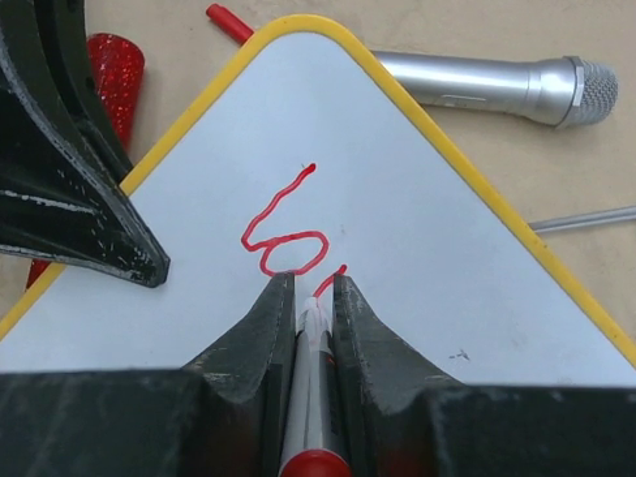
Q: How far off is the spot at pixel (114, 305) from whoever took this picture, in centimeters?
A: 20.5 centimeters.
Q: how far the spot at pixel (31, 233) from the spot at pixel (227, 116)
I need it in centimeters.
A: 9.0 centimeters.
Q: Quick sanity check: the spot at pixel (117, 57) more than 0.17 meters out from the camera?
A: Yes.
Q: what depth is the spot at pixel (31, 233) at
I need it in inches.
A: 7.7 inches.
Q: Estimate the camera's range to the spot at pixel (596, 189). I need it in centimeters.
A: 36.6 centimeters.
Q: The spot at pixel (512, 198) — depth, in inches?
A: 14.2 inches.
